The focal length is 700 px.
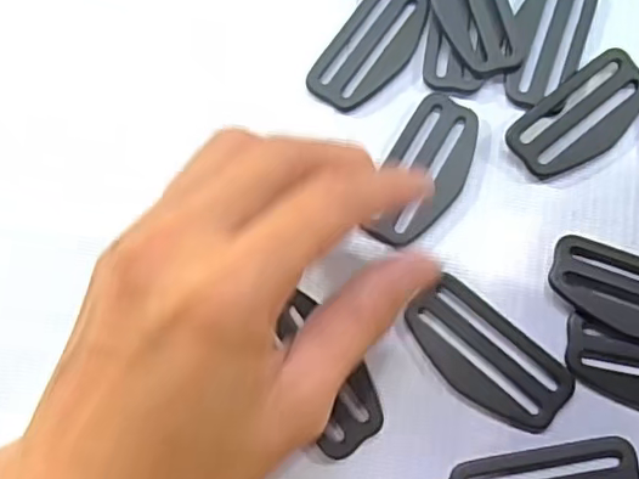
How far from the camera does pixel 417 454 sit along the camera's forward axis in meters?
0.23

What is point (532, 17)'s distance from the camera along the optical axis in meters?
0.26

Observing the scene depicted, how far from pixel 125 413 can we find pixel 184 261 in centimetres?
3.7

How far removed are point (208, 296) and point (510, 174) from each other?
0.441 ft

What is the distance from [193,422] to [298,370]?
3.0 cm

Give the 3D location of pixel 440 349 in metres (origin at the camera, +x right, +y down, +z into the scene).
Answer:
(0.041, 0.037, 0.236)

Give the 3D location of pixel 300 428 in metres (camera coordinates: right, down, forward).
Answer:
(-0.005, 0.049, 0.186)

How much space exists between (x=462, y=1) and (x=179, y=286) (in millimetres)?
165

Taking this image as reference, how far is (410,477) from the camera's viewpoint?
0.23 meters

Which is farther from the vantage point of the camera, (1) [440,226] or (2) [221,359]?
(1) [440,226]

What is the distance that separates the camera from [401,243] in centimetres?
24.6

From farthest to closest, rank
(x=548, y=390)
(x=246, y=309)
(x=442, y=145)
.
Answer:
1. (x=442, y=145)
2. (x=548, y=390)
3. (x=246, y=309)

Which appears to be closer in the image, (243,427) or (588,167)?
(243,427)

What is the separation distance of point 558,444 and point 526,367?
0.03m

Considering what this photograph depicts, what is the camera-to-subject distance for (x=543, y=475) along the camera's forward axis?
225mm

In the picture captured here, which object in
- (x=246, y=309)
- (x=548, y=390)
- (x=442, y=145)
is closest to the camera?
(x=246, y=309)

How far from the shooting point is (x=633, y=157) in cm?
24.8

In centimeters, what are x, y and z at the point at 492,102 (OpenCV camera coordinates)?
(6.5, -5.2, 25.8)

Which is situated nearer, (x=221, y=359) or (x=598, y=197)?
(x=221, y=359)

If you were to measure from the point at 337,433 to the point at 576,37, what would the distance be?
172 mm

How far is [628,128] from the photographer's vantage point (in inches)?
9.88

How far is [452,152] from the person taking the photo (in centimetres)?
25.3

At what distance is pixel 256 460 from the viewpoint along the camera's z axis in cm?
18.1
